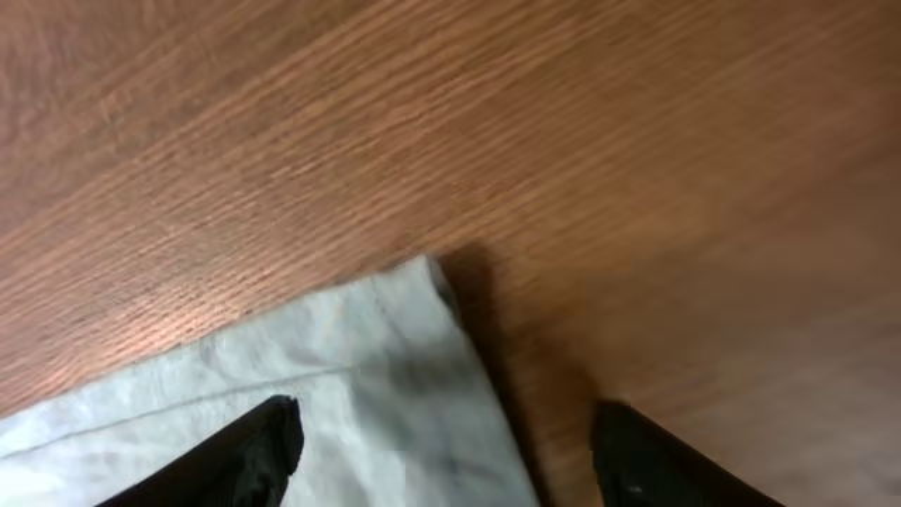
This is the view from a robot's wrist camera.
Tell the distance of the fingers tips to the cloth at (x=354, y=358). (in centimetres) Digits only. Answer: 3.1
